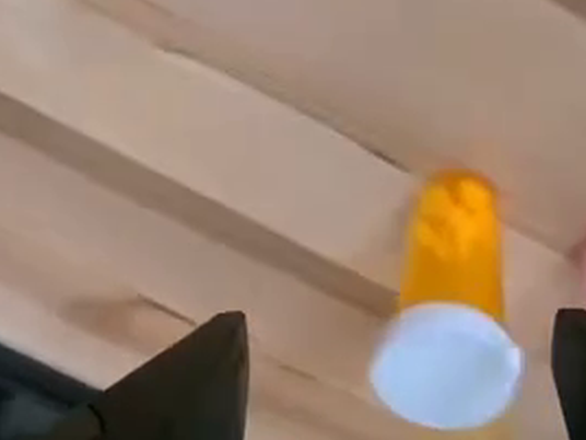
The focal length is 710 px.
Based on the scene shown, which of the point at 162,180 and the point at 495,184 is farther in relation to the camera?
the point at 162,180

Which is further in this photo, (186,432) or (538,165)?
(538,165)

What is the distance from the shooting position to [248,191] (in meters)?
0.190

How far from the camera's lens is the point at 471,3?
0.149 m

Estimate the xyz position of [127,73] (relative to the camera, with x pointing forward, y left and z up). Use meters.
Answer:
(0.179, 0.040, 0.036)

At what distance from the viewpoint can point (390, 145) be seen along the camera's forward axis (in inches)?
6.78

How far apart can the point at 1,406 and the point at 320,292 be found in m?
0.137

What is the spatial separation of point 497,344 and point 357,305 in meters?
0.076

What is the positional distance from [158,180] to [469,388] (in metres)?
0.102

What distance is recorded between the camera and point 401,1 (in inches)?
6.00

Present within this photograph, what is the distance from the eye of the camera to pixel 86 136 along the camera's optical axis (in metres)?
0.193

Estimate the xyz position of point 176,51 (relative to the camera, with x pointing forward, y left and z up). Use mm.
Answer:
(172, 28, 40)

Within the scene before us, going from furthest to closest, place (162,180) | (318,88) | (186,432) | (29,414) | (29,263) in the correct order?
(29,414), (29,263), (162,180), (318,88), (186,432)

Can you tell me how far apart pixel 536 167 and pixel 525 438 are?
0.311 ft

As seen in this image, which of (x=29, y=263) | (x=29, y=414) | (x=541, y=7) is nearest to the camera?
(x=541, y=7)

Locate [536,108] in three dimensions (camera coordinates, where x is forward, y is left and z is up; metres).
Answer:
(0.158, -0.056, 0.025)

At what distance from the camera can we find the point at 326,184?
18.3 centimetres

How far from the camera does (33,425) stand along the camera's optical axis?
0.869 ft

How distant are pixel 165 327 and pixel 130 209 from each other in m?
0.043

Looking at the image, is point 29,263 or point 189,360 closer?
point 189,360

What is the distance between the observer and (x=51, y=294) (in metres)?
0.230

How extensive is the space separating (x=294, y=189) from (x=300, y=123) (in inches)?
0.75

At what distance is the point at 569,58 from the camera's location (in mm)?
150
